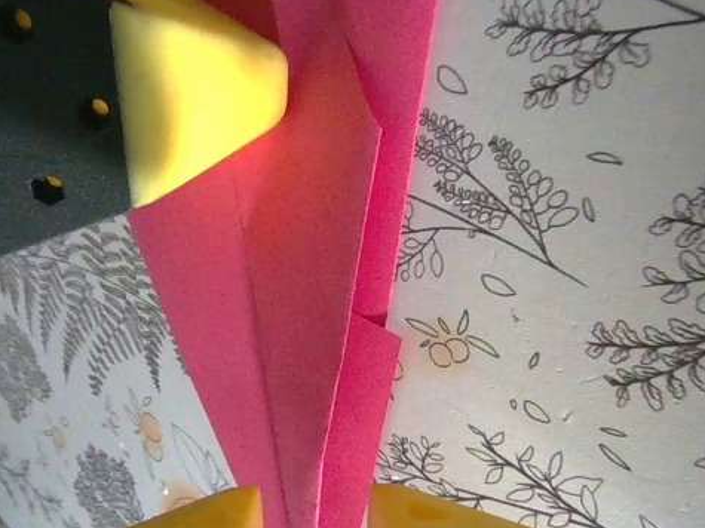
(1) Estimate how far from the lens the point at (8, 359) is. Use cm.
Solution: 25.9cm
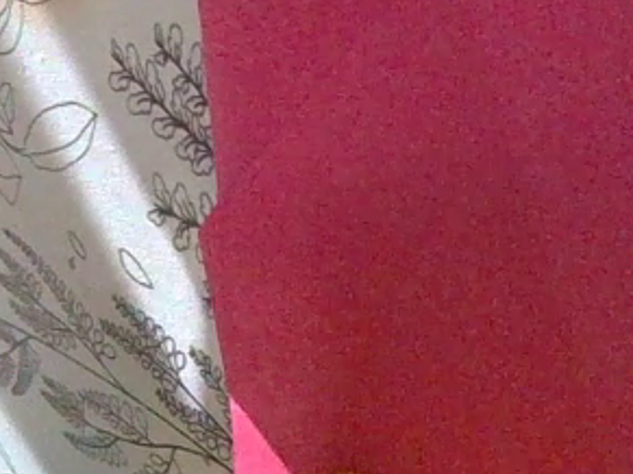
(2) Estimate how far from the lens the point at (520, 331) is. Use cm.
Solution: 7.1cm
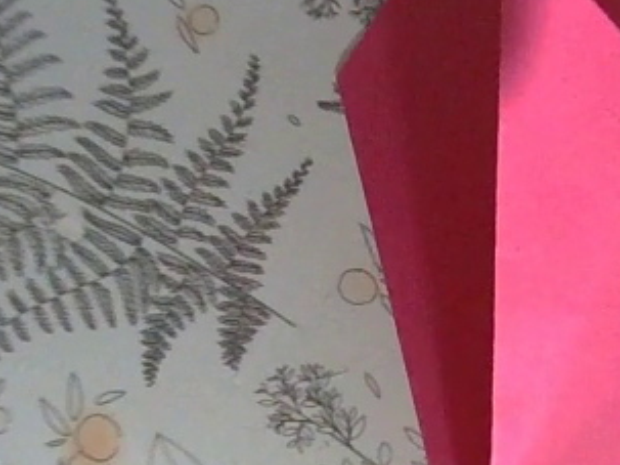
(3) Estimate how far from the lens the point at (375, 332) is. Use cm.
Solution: 17.2cm
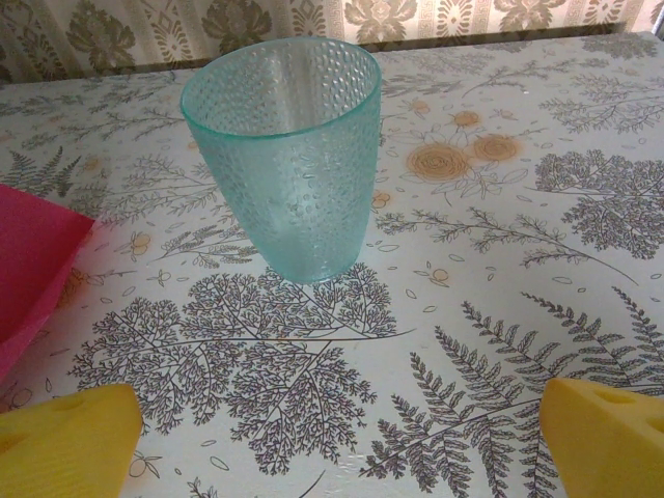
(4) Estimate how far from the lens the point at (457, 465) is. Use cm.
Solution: 15.0cm
